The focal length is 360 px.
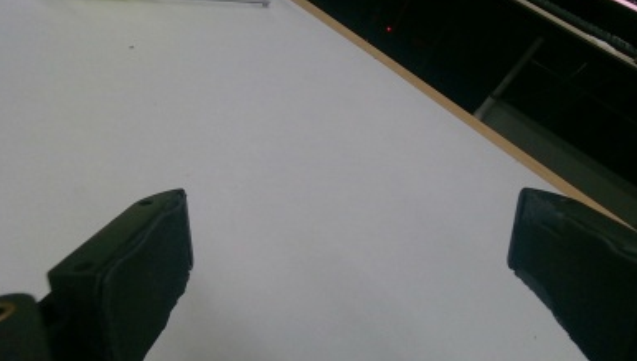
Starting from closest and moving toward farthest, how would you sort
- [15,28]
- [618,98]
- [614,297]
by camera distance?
[614,297] < [15,28] < [618,98]

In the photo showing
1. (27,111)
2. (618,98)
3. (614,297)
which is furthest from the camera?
(618,98)

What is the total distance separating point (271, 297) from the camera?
15.5cm

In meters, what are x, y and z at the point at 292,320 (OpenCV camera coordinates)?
(-0.011, 0.059, 0.151)

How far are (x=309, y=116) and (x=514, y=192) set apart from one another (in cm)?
19.5

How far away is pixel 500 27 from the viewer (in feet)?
4.538

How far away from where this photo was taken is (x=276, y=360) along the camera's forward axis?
0.137 metres

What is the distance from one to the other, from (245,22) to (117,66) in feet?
0.546

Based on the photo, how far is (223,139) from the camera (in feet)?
0.723

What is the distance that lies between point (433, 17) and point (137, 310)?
174.7 cm

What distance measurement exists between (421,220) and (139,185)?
16.9 cm

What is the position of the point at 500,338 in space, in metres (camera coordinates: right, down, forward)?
(0.096, 0.084, 0.188)

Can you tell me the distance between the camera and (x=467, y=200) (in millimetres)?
278

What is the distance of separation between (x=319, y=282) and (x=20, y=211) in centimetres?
12.9

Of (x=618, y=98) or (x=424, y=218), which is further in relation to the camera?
(x=618, y=98)

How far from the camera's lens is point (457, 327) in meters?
0.183

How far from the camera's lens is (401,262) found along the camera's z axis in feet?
0.658

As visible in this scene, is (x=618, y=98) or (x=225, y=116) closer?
(x=225, y=116)

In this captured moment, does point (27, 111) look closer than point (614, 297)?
No

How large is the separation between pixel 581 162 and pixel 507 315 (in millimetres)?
1578

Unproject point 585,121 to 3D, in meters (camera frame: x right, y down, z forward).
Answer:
(1.049, -0.234, 1.403)

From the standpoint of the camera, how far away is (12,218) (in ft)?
0.456

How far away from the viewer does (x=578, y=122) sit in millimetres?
1414
